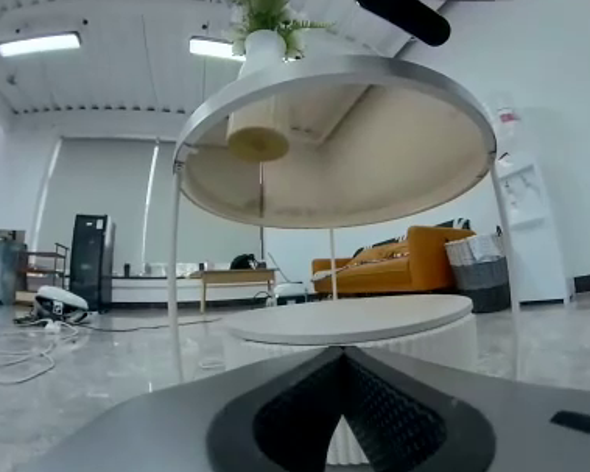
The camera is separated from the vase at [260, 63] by 317 mm.
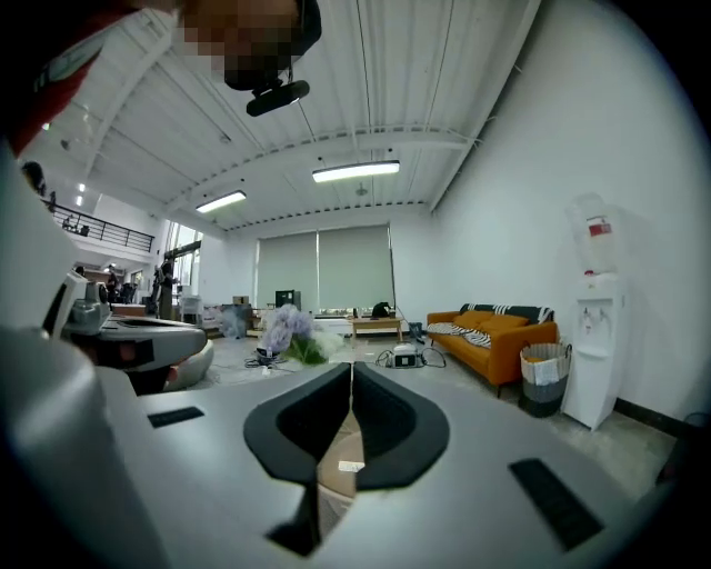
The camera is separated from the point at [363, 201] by 3305 mm.
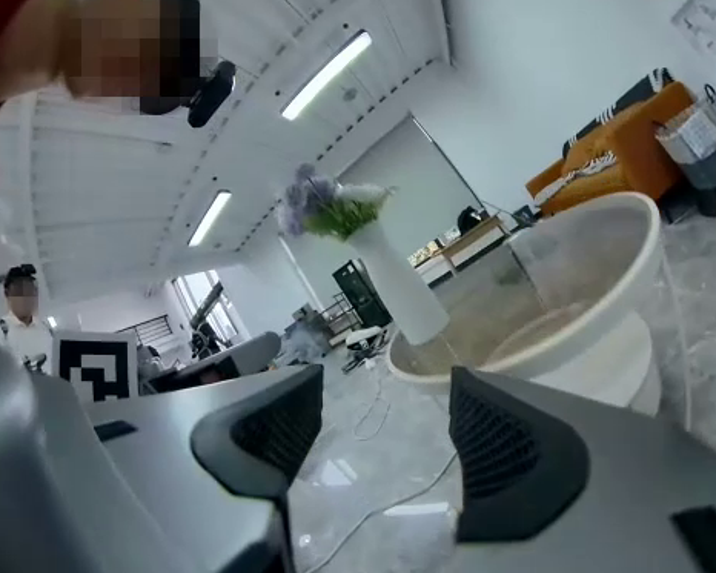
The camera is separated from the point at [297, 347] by 4254 mm.
